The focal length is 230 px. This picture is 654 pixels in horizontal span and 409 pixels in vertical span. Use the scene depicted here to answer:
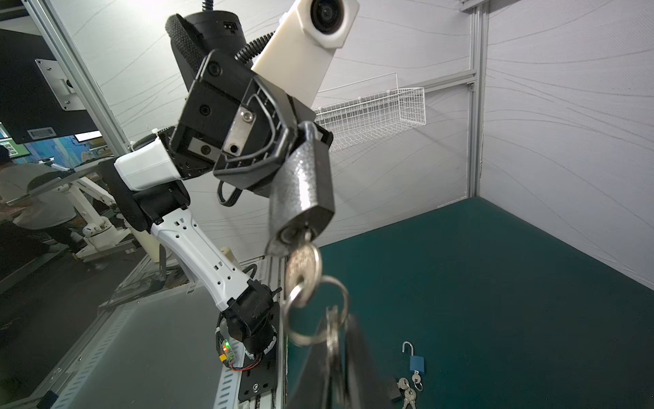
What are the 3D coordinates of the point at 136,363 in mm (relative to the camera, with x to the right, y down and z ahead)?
(-474, 363, 535)

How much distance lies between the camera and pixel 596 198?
1.655 ft

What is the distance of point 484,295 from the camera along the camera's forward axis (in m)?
0.506

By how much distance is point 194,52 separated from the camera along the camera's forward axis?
0.639ft

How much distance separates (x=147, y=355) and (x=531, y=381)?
2.581ft

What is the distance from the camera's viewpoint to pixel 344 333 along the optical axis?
8.6 cm

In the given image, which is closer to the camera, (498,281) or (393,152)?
(498,281)

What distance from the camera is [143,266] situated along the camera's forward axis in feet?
2.946

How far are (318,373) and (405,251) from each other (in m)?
0.652

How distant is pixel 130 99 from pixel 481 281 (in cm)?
94.9

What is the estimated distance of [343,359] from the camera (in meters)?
0.078

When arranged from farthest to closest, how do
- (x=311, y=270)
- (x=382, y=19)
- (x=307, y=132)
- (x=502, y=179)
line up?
(x=502, y=179)
(x=382, y=19)
(x=307, y=132)
(x=311, y=270)

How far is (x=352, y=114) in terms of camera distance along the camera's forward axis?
684 mm

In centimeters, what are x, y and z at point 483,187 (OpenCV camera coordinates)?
(52.0, -3.1, 83.0)

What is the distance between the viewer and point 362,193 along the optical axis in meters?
0.789

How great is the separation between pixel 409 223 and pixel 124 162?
73.3cm

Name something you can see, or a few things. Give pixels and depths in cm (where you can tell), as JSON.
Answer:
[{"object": "key ring", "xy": [314, 311]}, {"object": "padlock", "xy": [304, 191], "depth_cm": 7.1}]

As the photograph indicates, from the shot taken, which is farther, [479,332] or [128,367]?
[128,367]
